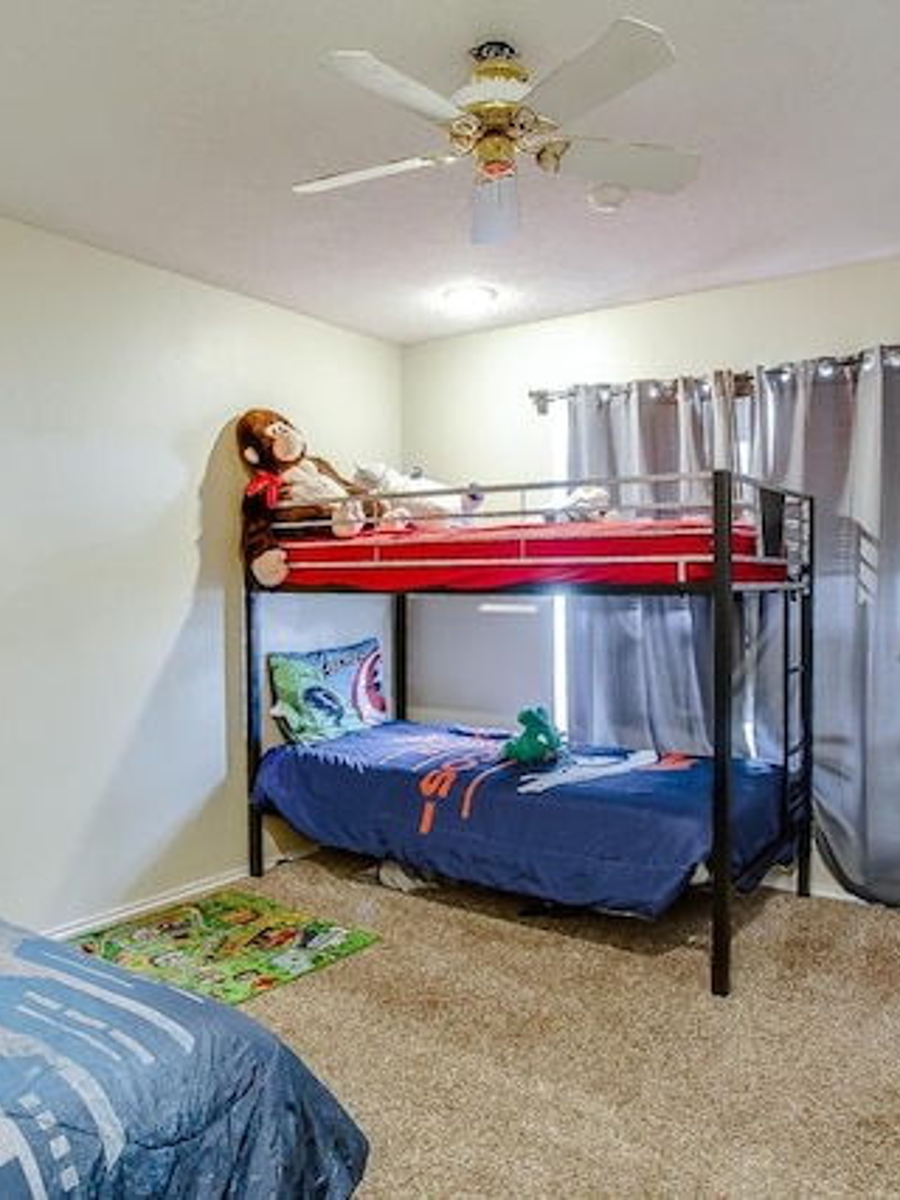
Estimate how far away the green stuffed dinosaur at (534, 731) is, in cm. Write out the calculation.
Edges: (504, 746), (565, 746)
Physical size ~ 24.7 cm
Apparent size = 565 - 504 = 61 px
Focal length ~ 910 px
Distance from the camera = focal length * physical size / apparent size = 910 * 24.7 / 61 = 368.5 cm
